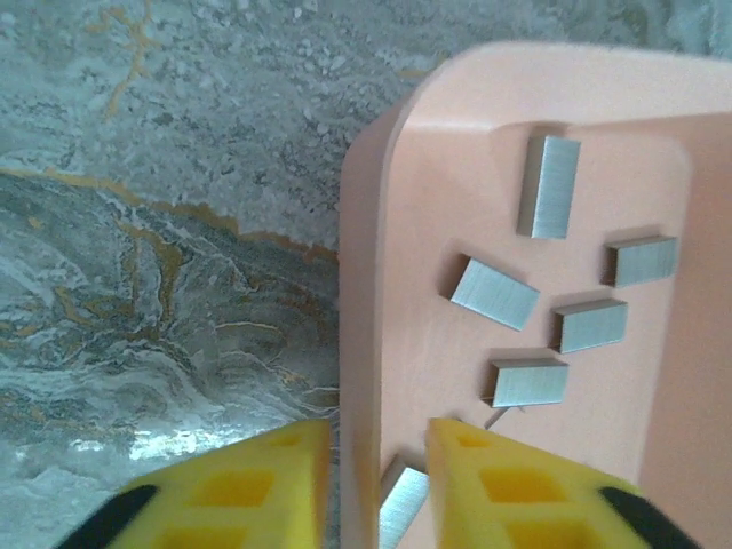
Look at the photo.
Between pixel (530, 55) and pixel (572, 343), the lens is nearest to pixel (530, 55).
The range from the camera to pixel (252, 232) is 0.101 m.
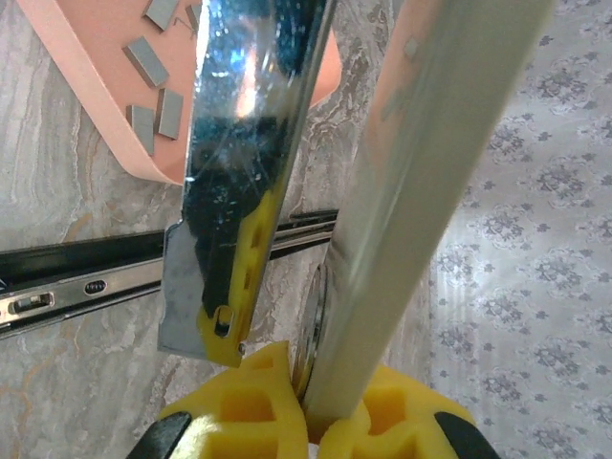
Between pixel (78, 227) and pixel (559, 372), the lens is nearest to pixel (78, 227).
The range from the camera to pixel (452, 356) is 0.569 m.
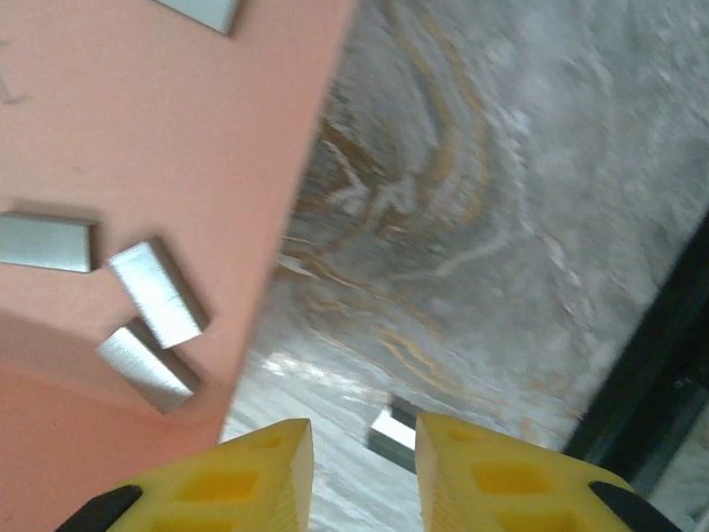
The range from the camera to pixel (367, 177) is 0.108 m.
